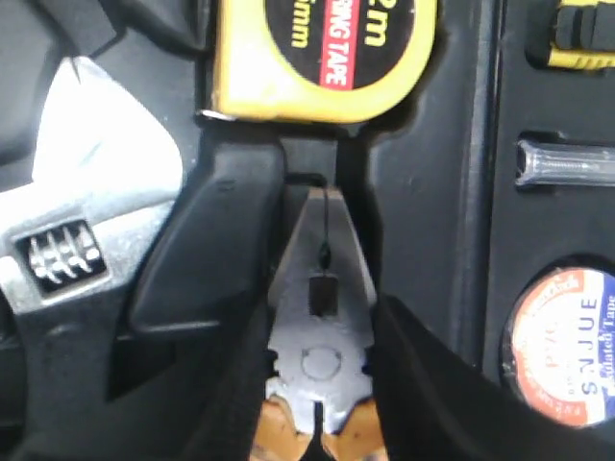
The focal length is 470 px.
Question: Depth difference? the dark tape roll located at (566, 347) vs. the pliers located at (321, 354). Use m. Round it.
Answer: approx. 0.05 meters

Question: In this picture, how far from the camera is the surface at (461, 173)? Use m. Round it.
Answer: approx. 0.14 meters

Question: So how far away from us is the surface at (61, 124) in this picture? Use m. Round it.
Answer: approx. 0.11 meters

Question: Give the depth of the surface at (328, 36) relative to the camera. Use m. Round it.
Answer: approx. 0.12 meters

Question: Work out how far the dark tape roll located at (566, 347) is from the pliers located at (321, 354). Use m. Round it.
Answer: approx. 0.09 meters

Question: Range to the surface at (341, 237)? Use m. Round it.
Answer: approx. 0.11 meters

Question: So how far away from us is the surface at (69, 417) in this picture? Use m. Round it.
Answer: approx. 0.11 meters

